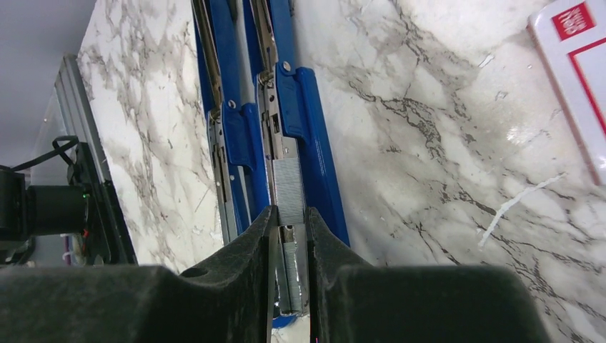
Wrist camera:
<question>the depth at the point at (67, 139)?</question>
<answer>I'd estimate 41.6cm.</answer>
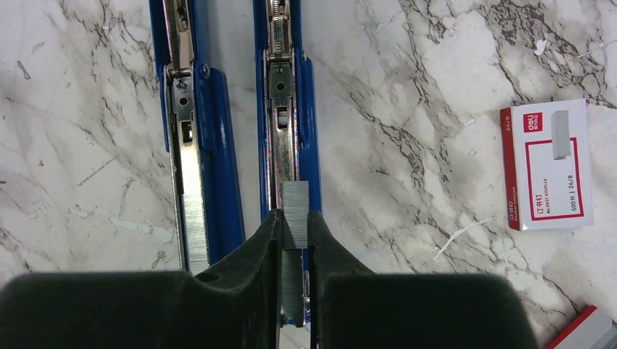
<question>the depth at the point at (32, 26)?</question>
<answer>I'd estimate 18.9cm.</answer>
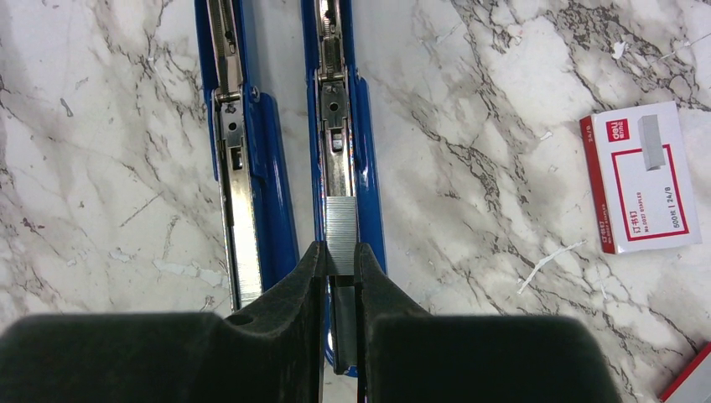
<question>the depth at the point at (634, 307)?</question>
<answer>I'd estimate 17.8cm.</answer>
